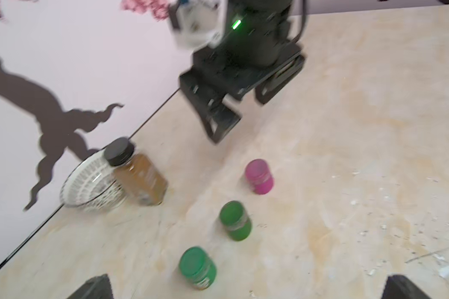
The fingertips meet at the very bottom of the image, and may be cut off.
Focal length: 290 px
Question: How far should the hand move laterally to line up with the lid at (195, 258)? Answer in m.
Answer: From here, 0.053 m left.

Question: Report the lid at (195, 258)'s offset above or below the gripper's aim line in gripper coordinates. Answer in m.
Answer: The TCP, moving up or down in the gripper's own frame to center on the lid at (195, 258), needs to go 0.176 m down.

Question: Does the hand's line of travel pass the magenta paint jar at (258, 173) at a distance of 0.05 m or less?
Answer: Nope

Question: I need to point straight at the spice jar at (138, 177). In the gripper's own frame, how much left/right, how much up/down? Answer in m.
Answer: Aligning the claw with the spice jar at (138, 177) in the end effector's frame takes 0.149 m left and 0.152 m down.

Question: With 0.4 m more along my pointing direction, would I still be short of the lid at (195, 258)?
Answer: Nope

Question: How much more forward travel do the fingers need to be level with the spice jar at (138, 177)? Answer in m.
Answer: 0.276 m.

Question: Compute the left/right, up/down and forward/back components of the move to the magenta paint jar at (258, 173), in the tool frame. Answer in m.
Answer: The gripper should go 0.020 m right, 0.131 m down and 0.255 m forward.

